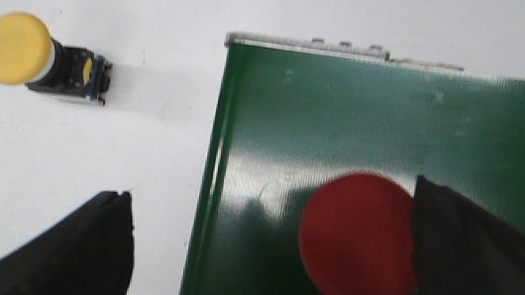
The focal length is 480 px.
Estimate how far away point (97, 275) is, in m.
0.094
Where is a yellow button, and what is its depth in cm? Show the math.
Position in the image: (17, 48)
Edges: (7, 14), (24, 82)
Apparent size = √((24 - 7)² + (82 - 14)²) = 70 px
True size ≈ 3.8 cm
Distance = focal length × true size / apparent size = 480 × 3.8 / 70 = 26.1 cm
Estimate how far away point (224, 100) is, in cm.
23.7
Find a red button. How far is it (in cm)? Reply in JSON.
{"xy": [356, 233], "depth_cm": 15.8}
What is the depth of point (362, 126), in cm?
22.5
